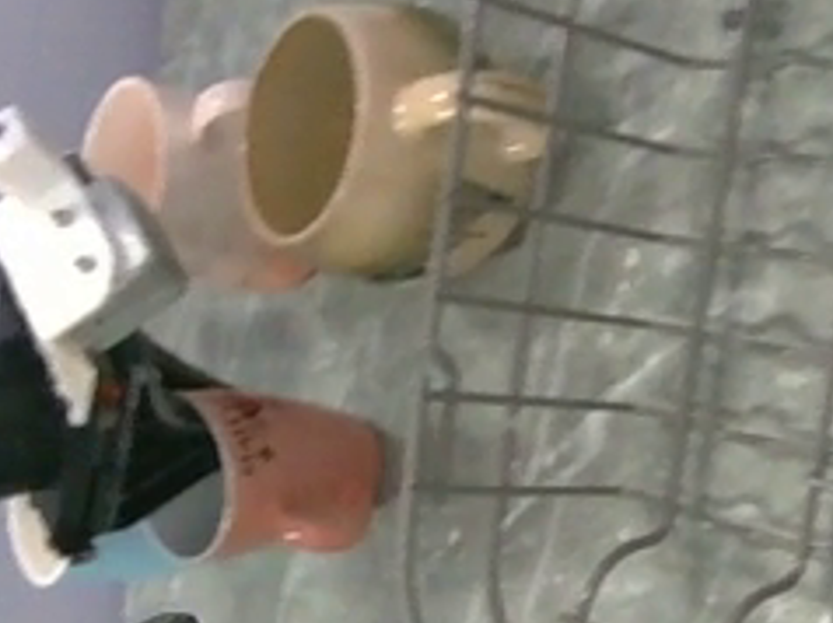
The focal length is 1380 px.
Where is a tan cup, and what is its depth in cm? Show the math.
Pixel: (166, 141)
Endpoints: (149, 80), (224, 287)
Size in pixels = √((224 − 149)² + (287 − 80)²) = 220 px
Real size ≈ 9.3 cm
Depth = focal length × real size / size in pixels = 1380 × 9.3 / 220 = 58.3 cm
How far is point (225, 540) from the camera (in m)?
0.54
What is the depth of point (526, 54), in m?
0.54
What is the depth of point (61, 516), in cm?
49.2
